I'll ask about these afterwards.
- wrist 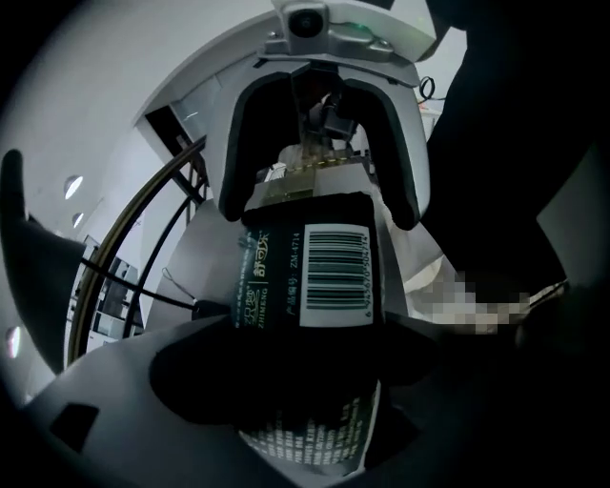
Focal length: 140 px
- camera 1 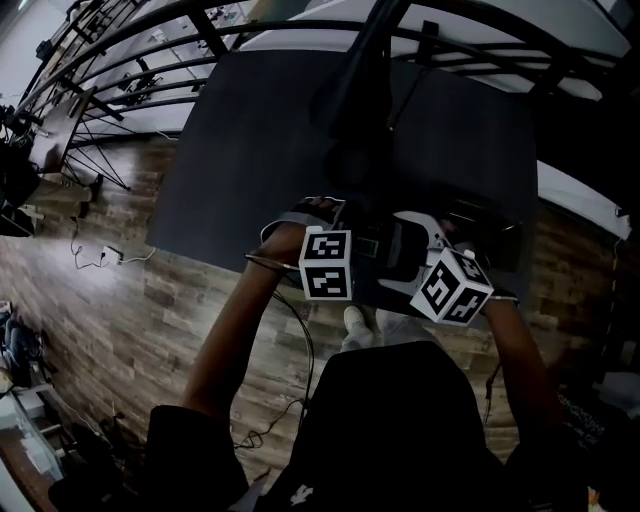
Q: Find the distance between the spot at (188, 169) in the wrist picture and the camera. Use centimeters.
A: 200.2 cm, roughly.
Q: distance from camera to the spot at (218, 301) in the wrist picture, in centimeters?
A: Close to 33.2 cm.
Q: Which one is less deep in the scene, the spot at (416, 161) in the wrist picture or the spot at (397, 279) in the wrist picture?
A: The spot at (416, 161) in the wrist picture is nearer.
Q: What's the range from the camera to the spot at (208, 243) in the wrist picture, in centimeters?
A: That's 48.2 cm.
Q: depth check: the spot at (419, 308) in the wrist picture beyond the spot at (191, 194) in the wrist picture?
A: No.
